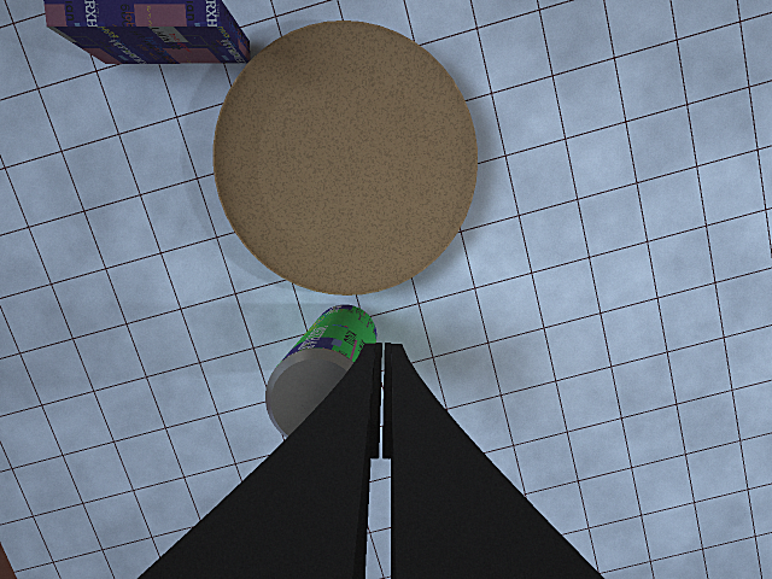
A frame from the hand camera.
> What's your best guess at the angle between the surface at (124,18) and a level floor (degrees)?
1 deg
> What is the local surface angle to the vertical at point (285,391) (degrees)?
90 deg
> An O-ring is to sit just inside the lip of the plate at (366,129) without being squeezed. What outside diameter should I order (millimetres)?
199 mm
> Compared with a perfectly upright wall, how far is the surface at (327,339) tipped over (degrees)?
0 deg
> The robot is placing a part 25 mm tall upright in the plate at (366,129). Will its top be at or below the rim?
No
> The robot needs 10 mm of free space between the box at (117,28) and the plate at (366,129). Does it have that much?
No
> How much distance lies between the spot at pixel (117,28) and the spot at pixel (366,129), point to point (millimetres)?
171 mm
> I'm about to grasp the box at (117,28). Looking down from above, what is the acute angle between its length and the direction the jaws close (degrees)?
1 deg
